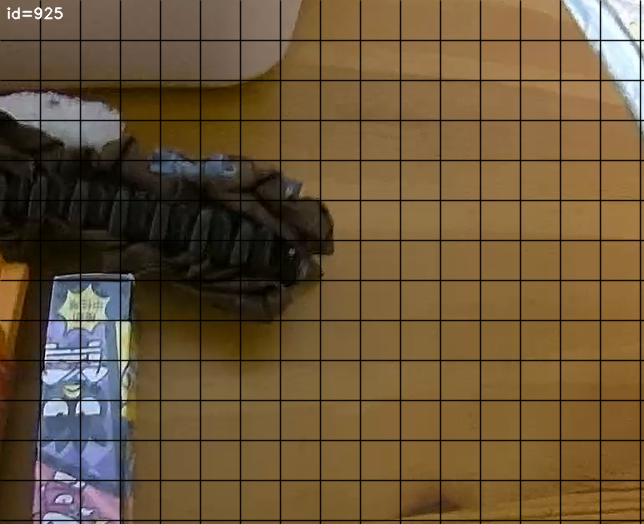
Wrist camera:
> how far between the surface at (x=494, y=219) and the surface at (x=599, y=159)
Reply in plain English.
Roughly 0.075 meters.
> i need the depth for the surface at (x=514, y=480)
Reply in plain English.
Somewhere near 0.166 meters.
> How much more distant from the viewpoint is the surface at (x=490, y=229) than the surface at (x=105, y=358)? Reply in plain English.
By about 0.060 meters.
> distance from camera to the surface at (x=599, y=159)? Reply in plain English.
It's about 0.238 meters away.
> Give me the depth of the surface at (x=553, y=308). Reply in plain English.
That's 0.196 meters.
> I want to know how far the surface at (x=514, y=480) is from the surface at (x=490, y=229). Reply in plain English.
They're about 0.084 meters apart.
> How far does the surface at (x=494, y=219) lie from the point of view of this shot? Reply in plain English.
About 0.206 meters.
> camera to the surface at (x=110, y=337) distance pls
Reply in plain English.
Depth: 0.147 meters.
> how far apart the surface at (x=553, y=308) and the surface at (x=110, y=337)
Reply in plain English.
Roughly 0.145 meters in a straight line.
